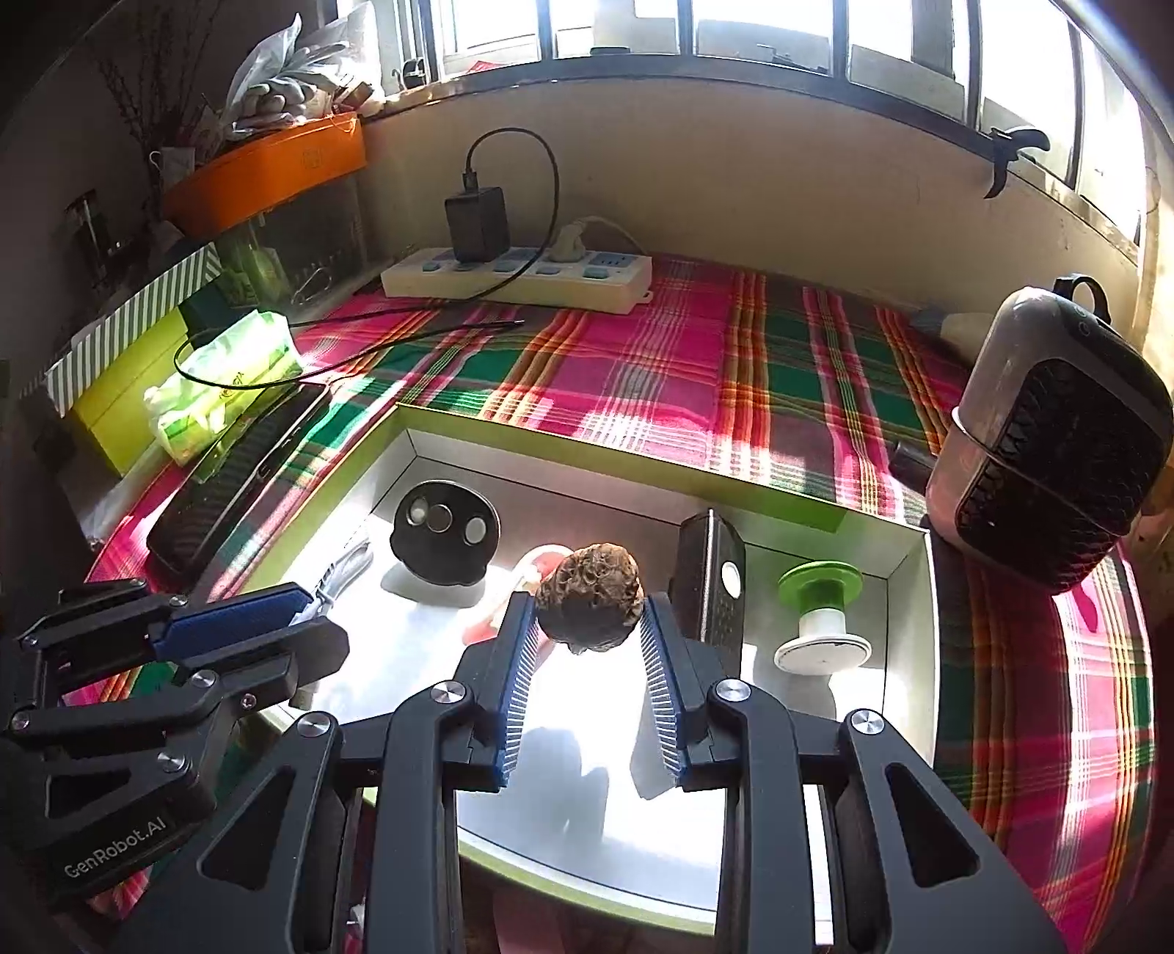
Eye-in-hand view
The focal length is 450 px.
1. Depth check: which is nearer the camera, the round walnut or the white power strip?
The round walnut.
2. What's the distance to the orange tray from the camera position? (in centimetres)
Roughly 26.8 centimeters.
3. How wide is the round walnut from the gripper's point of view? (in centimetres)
Roughly 2.8 centimeters.
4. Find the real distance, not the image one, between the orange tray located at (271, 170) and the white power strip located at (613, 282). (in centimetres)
Roughly 35.8 centimeters.
